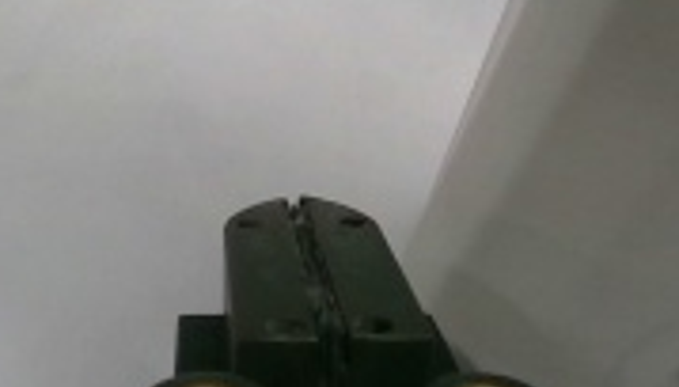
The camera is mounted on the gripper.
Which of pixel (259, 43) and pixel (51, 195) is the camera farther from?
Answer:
It's pixel (259, 43).
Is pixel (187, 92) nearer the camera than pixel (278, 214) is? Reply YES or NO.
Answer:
NO.
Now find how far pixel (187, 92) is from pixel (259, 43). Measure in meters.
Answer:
~0.021 metres
